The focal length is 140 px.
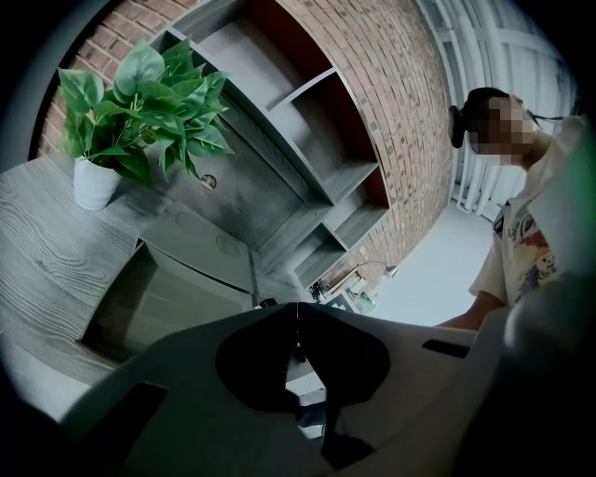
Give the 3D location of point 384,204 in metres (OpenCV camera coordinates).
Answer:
(0.403, -0.147, 0.578)

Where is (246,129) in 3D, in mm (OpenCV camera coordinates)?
(-135, -291, 314)

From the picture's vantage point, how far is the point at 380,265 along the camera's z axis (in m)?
1.261

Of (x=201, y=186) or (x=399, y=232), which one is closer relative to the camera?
(x=201, y=186)

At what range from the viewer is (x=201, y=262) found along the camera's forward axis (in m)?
0.233

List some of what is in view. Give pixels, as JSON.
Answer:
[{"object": "open drawer", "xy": [158, 307]}]

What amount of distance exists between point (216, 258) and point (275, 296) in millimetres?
231

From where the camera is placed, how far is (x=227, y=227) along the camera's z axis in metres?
0.470

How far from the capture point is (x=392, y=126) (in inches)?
19.14

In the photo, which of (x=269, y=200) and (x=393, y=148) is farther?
(x=393, y=148)

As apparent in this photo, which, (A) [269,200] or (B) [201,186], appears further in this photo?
(A) [269,200]

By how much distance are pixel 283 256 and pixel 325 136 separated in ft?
1.443

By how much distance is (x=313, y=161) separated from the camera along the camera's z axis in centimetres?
45.8

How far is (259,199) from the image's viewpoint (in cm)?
46.4

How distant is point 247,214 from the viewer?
1.564 ft

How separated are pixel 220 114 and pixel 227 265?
38.5 centimetres

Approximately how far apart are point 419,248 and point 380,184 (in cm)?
160.7

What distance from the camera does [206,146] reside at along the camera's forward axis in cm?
17.6
